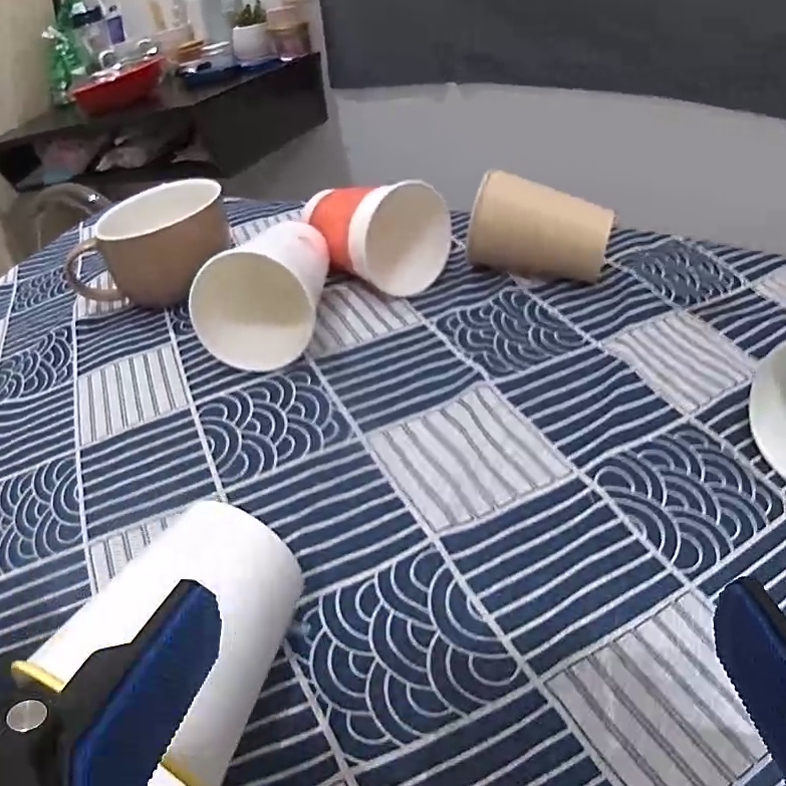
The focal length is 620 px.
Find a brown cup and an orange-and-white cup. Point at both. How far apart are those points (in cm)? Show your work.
Brown cup: pixel (157, 240), depth: about 35.8 cm
Orange-and-white cup: pixel (385, 235), depth: about 37.1 cm
Difference across the image: about 15.1 cm
Depth difference = 37.1 - 35.8 = 1.3 cm
Straight-line distance = sqrt(difference across the image^2 + depth difference^2) = sqrt(15.1^2 + 1.3^2) = 15.2 cm
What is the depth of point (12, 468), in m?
0.290
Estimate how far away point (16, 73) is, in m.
0.884
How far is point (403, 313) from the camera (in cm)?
38.3
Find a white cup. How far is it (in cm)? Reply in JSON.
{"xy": [251, 298], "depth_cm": 33.4}
